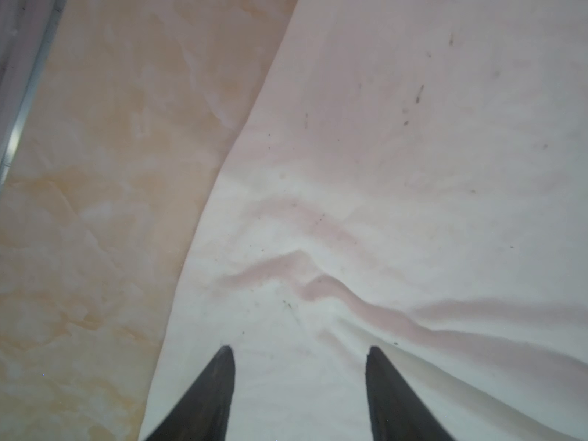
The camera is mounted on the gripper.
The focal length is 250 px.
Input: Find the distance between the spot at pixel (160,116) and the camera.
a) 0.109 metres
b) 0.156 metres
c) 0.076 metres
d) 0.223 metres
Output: b)
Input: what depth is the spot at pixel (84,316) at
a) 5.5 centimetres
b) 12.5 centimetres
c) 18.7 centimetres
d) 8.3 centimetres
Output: c)
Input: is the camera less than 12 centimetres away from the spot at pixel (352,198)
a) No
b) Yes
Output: a)
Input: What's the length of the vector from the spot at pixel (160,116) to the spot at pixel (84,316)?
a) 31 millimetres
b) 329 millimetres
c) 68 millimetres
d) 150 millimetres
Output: d)
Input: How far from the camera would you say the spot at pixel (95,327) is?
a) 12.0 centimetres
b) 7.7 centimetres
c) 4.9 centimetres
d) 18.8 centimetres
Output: d)
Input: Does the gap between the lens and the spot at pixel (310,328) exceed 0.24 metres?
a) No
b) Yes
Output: a)
